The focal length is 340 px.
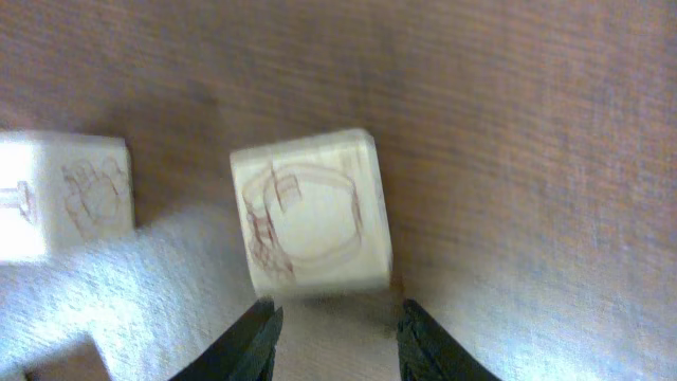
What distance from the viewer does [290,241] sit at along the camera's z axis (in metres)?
0.071

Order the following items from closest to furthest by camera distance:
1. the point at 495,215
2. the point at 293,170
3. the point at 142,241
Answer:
the point at 293,170
the point at 495,215
the point at 142,241

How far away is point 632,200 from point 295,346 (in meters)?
0.101

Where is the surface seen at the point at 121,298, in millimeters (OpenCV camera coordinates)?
(-73, 37, 116)

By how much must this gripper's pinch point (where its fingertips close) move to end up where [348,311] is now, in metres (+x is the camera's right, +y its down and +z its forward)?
(0.004, 0.001, 0.007)

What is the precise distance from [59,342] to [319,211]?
0.120m

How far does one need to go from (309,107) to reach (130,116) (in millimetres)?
60

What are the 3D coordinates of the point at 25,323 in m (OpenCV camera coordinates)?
(-0.113, 0.049, 0.124)

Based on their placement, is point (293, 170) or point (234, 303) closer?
point (293, 170)

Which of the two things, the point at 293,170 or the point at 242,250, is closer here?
the point at 293,170

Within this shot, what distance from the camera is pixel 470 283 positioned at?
9.5cm

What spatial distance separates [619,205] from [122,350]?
158mm

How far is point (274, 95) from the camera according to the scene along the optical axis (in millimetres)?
101

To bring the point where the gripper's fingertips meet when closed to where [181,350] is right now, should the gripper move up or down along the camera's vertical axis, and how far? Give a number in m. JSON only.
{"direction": "down", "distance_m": 0.019}

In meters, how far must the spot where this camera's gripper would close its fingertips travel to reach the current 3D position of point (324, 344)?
0.016

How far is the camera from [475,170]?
0.305 feet

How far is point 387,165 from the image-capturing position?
9.7cm

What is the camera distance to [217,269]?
10.9 centimetres

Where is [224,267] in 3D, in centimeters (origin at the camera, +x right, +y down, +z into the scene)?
(-3.5, 2.5, 10.8)

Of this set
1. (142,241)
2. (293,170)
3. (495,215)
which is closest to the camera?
(293,170)

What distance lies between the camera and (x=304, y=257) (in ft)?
0.233

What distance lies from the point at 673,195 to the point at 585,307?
3.5 centimetres

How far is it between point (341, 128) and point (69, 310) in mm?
115

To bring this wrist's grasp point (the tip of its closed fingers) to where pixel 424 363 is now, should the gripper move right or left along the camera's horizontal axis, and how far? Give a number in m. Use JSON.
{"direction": "right", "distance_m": 0.018}

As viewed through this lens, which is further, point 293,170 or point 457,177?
point 457,177

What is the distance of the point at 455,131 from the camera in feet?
0.305

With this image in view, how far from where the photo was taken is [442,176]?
3.72 inches
